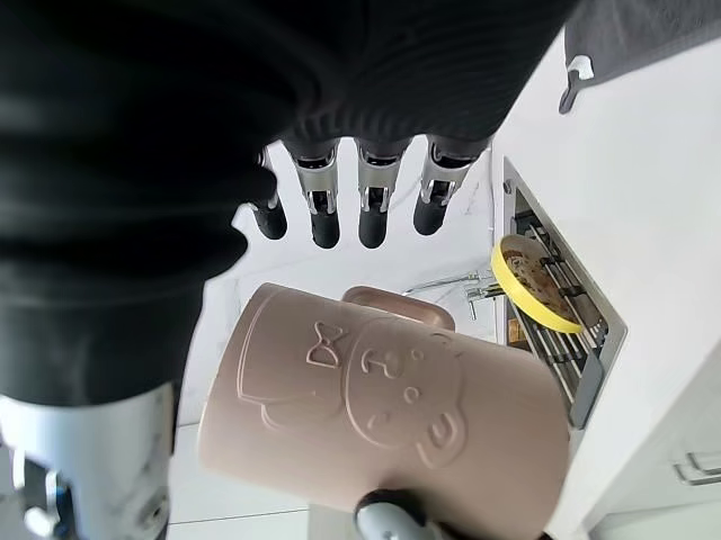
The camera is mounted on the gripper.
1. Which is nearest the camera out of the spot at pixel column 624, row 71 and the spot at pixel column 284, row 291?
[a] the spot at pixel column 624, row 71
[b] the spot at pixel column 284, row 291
[b]
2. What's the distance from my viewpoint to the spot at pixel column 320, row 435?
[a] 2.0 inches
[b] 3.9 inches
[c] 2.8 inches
[b]
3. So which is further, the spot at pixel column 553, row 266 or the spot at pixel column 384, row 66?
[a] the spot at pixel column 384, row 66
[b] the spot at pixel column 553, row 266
[b]
